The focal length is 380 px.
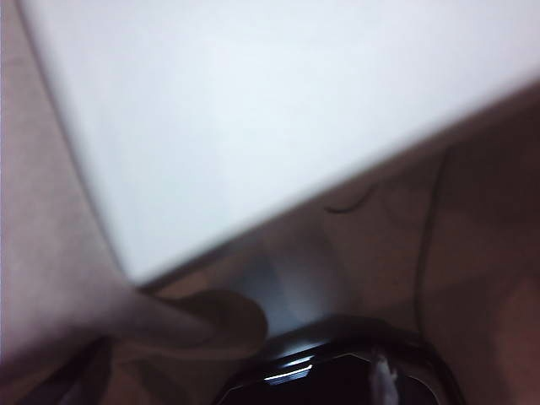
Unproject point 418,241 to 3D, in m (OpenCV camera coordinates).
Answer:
(0.289, 0.081, 0.772)

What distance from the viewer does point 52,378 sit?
80mm

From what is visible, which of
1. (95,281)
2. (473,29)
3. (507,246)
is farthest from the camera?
(507,246)

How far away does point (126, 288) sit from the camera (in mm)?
68

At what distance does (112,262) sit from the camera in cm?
6.9

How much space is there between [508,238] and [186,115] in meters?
0.798

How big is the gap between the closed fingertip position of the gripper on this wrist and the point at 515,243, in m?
0.771

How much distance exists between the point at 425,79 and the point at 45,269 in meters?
0.074

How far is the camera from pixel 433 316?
77.5 centimetres

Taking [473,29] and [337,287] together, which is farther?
[337,287]

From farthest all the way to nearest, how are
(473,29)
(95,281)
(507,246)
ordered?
1. (507,246)
2. (95,281)
3. (473,29)

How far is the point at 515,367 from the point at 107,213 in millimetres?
870

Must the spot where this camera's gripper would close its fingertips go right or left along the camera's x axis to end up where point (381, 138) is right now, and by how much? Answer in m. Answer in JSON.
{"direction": "right", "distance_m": 0.024}

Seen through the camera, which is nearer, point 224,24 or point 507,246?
point 224,24

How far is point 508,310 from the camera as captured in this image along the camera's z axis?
2.388 ft

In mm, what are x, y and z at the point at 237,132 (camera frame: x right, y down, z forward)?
(-6, -11, 61)

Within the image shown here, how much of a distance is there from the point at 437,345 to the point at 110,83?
2.781 feet

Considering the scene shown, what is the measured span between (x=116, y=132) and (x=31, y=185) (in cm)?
2.2

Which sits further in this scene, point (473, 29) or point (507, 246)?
point (507, 246)

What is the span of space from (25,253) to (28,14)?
0.047 m

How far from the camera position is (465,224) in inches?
29.07

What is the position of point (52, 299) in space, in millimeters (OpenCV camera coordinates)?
(-43, 19, 74)

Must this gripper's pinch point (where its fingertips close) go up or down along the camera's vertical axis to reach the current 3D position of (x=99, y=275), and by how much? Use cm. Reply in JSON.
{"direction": "up", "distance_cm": 2.4}

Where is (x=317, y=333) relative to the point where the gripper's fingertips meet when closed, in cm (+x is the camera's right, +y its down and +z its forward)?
(10.4, 25.8, 76.0)

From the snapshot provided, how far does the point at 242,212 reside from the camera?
6.0 centimetres

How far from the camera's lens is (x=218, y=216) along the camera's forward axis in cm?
6.2

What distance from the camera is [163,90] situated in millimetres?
66
